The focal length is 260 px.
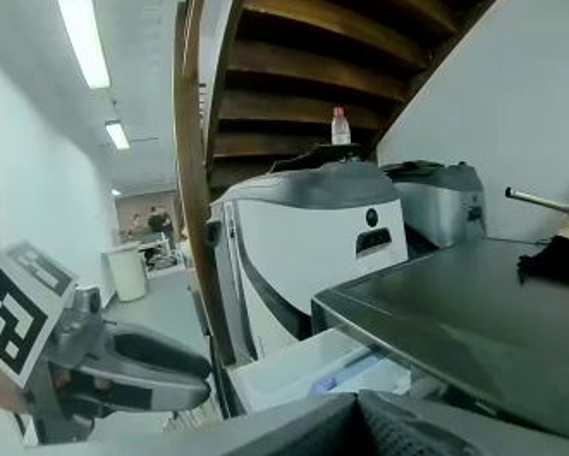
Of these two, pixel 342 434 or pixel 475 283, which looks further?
pixel 475 283

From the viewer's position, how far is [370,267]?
2.281 ft

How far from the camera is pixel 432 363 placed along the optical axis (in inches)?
6.28

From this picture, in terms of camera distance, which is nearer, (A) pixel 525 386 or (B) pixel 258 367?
(A) pixel 525 386

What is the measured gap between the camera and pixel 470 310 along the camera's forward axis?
225 mm

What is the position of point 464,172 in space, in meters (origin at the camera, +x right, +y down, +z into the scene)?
(0.808, -0.283, 1.002)

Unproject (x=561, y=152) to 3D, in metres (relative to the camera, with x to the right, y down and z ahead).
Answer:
(1.314, -0.447, 0.809)

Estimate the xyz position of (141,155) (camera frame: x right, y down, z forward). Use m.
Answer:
(-2.600, -1.311, 4.700)

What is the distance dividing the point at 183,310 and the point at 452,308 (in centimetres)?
336.8

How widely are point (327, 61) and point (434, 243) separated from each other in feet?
3.67

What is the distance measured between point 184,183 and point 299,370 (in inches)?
56.70

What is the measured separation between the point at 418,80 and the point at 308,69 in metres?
0.74

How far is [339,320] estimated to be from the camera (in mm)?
286

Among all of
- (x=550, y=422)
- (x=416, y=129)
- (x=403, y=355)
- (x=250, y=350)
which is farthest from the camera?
(x=416, y=129)

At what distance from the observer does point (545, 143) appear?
87.3cm

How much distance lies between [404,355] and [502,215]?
1.49 metres

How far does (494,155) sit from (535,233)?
503 millimetres

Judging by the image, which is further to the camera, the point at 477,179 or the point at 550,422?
the point at 477,179

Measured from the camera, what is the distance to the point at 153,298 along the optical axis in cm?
393.6

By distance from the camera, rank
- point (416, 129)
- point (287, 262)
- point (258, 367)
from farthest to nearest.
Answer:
point (416, 129)
point (287, 262)
point (258, 367)

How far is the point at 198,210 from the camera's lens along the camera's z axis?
155.7 cm

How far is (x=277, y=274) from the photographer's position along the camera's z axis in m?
0.69

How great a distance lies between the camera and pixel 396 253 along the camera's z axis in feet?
2.49
